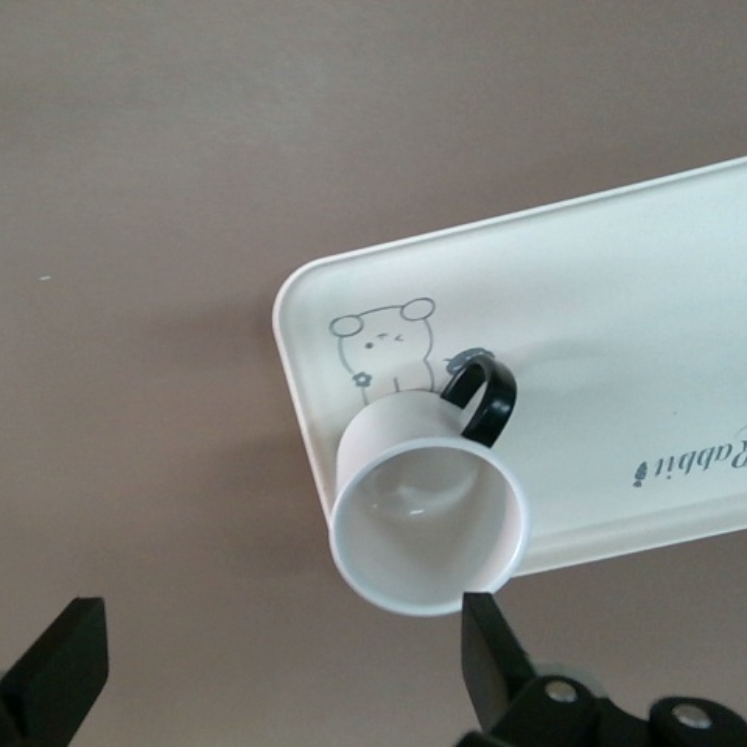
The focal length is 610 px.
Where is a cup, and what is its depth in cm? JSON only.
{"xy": [430, 517], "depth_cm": 36.9}
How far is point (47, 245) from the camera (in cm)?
32.8
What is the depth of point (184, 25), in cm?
29.8
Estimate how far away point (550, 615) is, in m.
0.397
